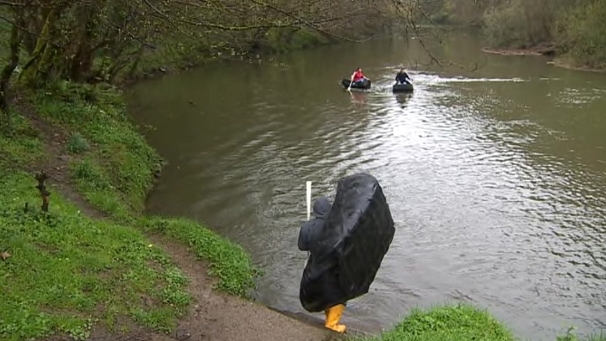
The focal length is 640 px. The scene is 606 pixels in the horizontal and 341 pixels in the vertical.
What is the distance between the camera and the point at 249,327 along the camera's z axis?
311 inches

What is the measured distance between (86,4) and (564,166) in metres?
15.3

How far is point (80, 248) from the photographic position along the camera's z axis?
28.6 feet

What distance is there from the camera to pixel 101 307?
7.24 meters

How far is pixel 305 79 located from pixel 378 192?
30.7 metres

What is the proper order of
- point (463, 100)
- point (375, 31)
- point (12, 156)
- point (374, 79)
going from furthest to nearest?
point (374, 79) > point (463, 100) > point (12, 156) > point (375, 31)

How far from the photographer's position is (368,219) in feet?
24.7

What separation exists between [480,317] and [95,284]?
4.67 m

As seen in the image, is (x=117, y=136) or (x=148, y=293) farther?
(x=117, y=136)

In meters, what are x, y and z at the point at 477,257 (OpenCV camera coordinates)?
(3.39, 1.69, 12.36)

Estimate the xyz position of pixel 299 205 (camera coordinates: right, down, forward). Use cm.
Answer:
(-8, 84, 1509)

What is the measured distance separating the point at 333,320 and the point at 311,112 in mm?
19182

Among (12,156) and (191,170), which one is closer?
(12,156)

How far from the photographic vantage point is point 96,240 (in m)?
9.24

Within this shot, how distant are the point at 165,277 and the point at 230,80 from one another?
1166 inches

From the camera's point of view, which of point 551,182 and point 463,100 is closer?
point 551,182

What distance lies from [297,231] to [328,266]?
5852mm

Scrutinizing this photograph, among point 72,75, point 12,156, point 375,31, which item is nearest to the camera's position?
point 375,31

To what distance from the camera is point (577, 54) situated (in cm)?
4069

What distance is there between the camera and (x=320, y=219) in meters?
7.80

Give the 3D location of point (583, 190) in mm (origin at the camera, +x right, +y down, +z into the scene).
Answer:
(7066, 515, 16031)

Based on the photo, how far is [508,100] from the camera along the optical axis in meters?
29.1

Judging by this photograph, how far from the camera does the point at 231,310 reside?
330 inches
